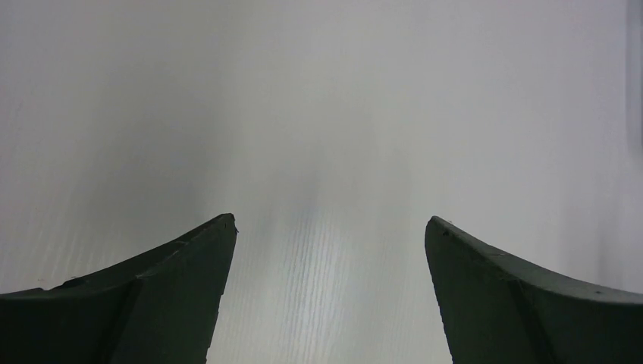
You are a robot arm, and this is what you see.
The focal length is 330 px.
Of pixel <20, 161> and pixel <334, 163>, the one in front from the camera's view is pixel <20, 161>.
Of pixel <139, 214> and pixel <302, 198>, the one in front from the camera's view is pixel <139, 214>.
Of pixel <189, 249> and pixel <193, 20>, the one in front from the camera's view is pixel <189, 249>.
By my estimate, pixel <33, 266> is 8.0 inches from the camera.
Pixel <302, 198> and pixel <20, 161> sit about 7.5 inches from each other.
